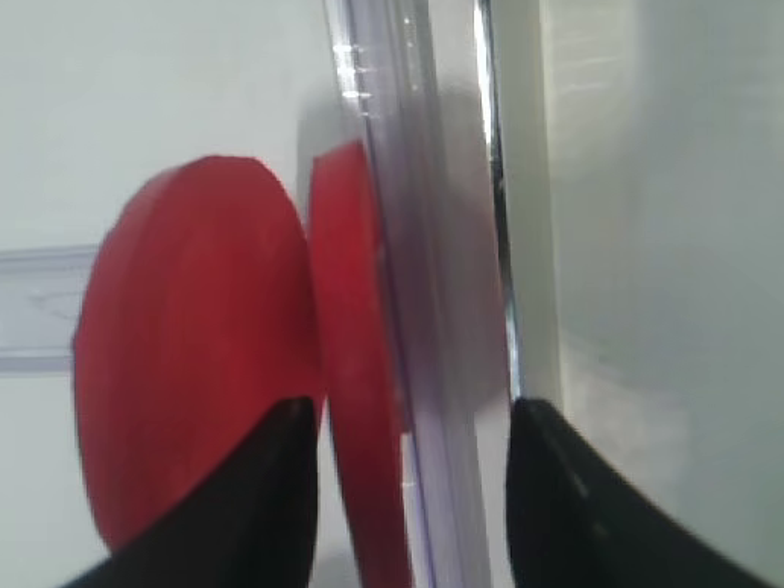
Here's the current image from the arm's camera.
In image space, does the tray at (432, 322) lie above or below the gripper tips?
Above
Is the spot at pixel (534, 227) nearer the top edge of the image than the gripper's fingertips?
Yes
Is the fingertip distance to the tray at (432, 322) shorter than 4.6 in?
Yes
